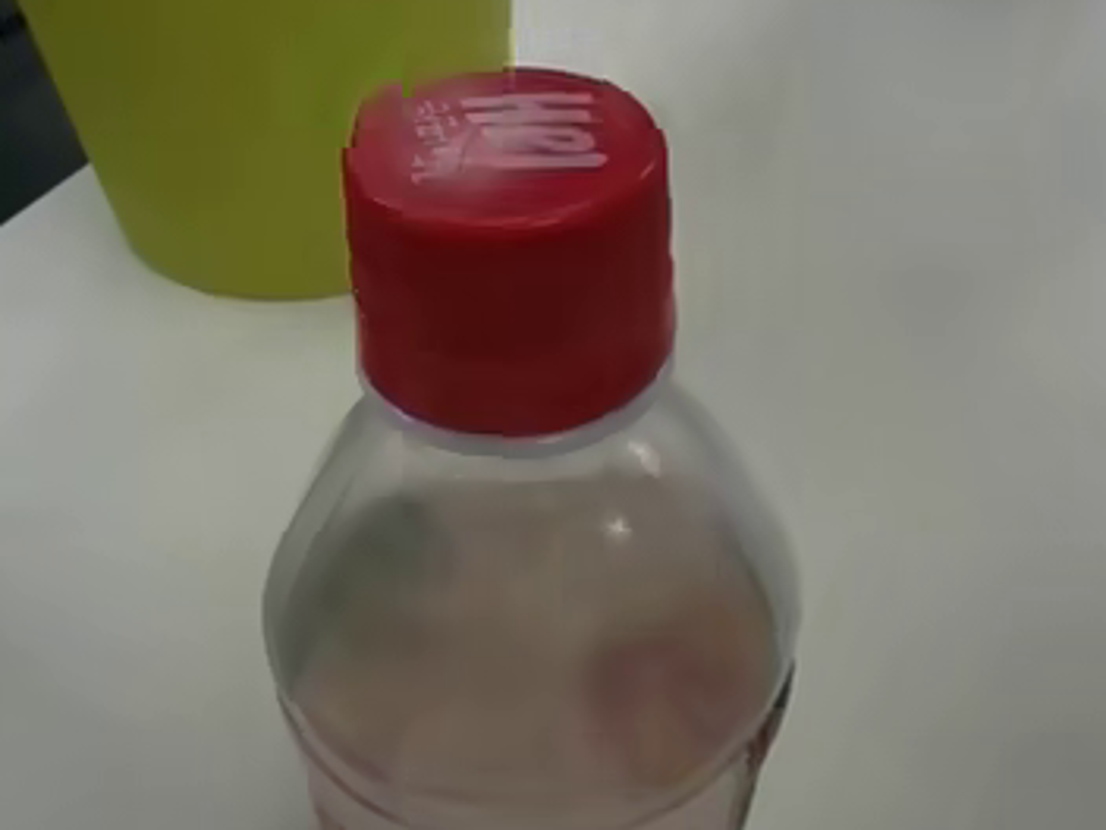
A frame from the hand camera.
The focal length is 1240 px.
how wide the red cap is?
approximately 1.1 inches

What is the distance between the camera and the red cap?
approximately 4.1 inches

